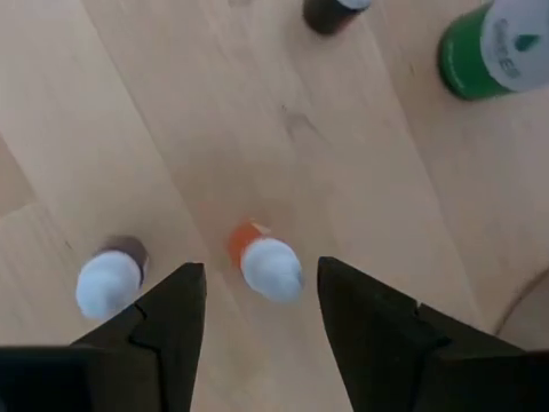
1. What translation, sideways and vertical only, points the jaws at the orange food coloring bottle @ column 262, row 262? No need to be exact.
1 mm to the left, 4 mm up
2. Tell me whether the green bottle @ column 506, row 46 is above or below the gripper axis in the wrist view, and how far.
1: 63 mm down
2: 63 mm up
2: 63 mm up
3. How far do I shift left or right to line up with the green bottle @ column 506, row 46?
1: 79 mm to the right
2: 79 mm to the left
1: 79 mm to the right
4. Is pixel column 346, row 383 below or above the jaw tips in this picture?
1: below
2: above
1: below
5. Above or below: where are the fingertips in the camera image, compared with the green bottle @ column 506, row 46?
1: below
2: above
1: below
